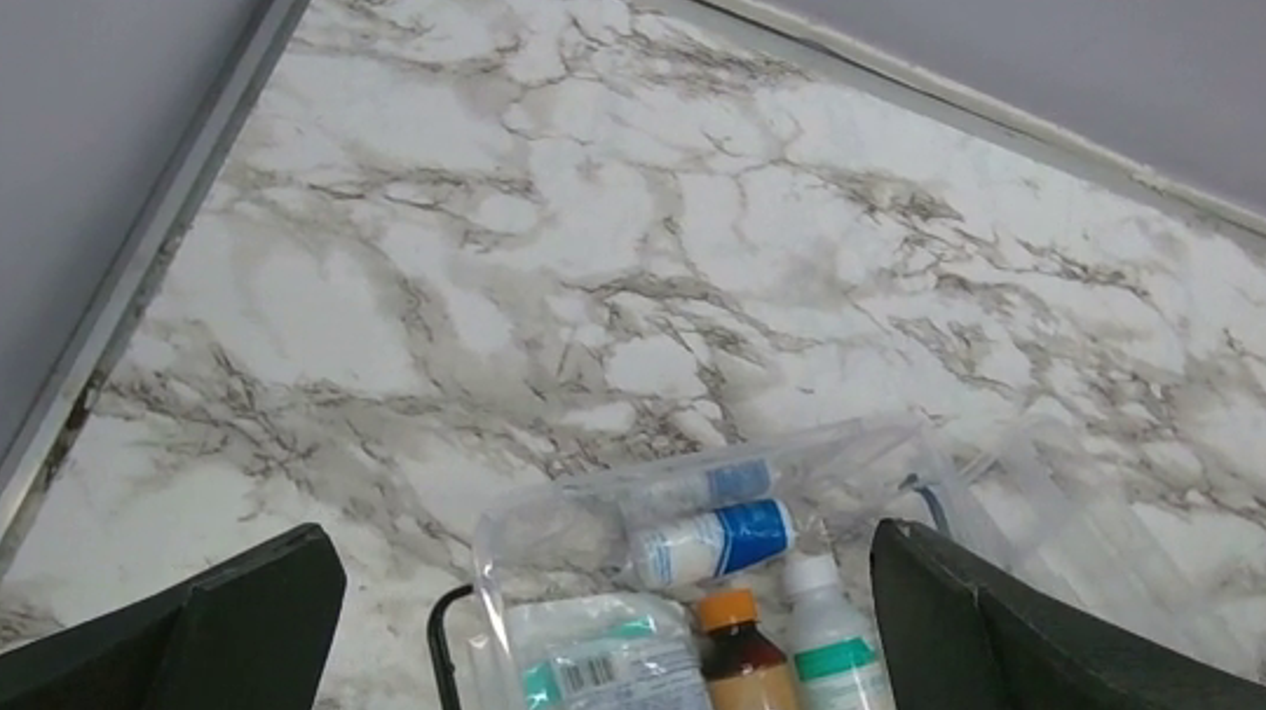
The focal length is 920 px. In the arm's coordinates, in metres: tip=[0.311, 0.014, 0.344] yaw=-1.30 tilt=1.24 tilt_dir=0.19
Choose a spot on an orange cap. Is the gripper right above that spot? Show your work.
Orange cap: pixel (725, 608)
Where the gripper would land: (485, 693)
Error right in the image ≈ 0.114 m
Error up in the image ≈ 0.040 m
Image right, in the arm's axes = (cos(yaw), sin(yaw)) = (cos(-1.30), sin(-1.30)) = (0.267, -0.964)
Image up, in the arm's axes = (-sin(yaw), cos(yaw)) = (0.964, 0.267)
Move = error right · image right + error up · image up = 0.114 · (0.267, -0.964) + 0.040 · (0.964, 0.267) = (0.069, -0.099) m
Goal = tip + move = (0.311, 0.014) + (0.069, -0.099) = (0.380, -0.085) m
Distance to move = √(0.069² + (-0.099)²) = 0.121 m
Lined up (within 0.02 m)? 0.121 ≥ 0.02, so no
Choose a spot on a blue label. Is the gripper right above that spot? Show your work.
Blue label: pixel (758, 533)
Where the gripper would land: (485, 693)
Error right in the image ≈ 0.133 m
Error up in the image ≈ 0.078 m
Image right, in the arm's axes = (cos(yaw), sin(yaw)) = (cos(-1.30), sin(-1.30)) = (0.267, -0.964)
Image up, in the arm's axes = (-sin(yaw), cos(yaw)) = (0.964, 0.267)
Move = error right · image right + error up · image up = 0.133 · (0.267, -0.964) + 0.078 · (0.964, 0.267) = (0.111, -0.107) m
Goal = tip + move = (0.311, 0.014) + (0.111, -0.107) = (0.422, -0.093) m
Distance to move = √(0.111² + (-0.107)²) = 0.154 m
Lined up (within 0.02 m)? 0.154 ≥ 0.02, so no
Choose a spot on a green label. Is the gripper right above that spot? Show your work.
Green label: pixel (852, 654)
Where the gripper would land: (485, 693)
Error right in the image ≈ 0.175 m
Error up in the image ≈ 0.016 m
Image right, in the arm's axes = (cos(yaw), sin(yaw)) = (cos(-1.30), sin(-1.30)) = (0.267, -0.964)
Image up, in the arm's axes = (-sin(yaw), cos(yaw)) = (0.964, 0.267)
Move = error right · image right + error up · image up = 0.175 · (0.267, -0.964) + 0.016 · (0.964, 0.267) = (0.062, -0.164) m
Goal = tip + move = (0.311, 0.014) + (0.062, -0.164) = (0.373, -0.150) m
Distance to move = √(0.062² + (-0.164)²) = 0.175 m
Lined up (within 0.02 m)? 0.175 ≥ 0.02, so no
